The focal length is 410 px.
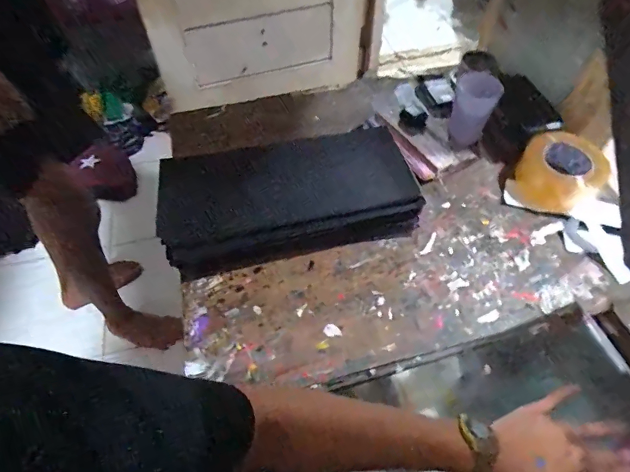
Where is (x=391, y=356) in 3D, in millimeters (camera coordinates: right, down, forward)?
(98, 154, 529)

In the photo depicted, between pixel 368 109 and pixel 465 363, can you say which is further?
pixel 368 109

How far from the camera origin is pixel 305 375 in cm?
51.9

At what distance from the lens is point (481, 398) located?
510 mm

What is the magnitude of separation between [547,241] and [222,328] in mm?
495

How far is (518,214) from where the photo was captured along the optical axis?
65.3 centimetres

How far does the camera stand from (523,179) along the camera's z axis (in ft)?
2.260

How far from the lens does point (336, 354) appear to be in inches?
20.97

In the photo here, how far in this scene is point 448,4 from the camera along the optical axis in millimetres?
1933

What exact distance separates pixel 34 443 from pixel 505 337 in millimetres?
511

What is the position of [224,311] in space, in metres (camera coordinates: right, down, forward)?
(-0.124, 0.104, 0.567)

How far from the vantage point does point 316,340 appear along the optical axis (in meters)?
0.543

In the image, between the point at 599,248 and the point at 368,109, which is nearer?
the point at 599,248

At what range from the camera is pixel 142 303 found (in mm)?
1422

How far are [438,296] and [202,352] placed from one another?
32.9cm

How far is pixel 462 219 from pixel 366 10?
1022 millimetres

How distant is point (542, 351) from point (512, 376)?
0.055 metres

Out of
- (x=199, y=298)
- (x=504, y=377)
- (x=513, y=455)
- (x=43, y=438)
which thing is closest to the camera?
(x=43, y=438)

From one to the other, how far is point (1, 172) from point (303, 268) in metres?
0.606

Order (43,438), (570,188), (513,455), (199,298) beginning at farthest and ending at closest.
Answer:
(570,188)
(199,298)
(513,455)
(43,438)

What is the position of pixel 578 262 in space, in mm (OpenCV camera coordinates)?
(384, 39, 604)

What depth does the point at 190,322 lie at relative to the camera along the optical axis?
56.2cm
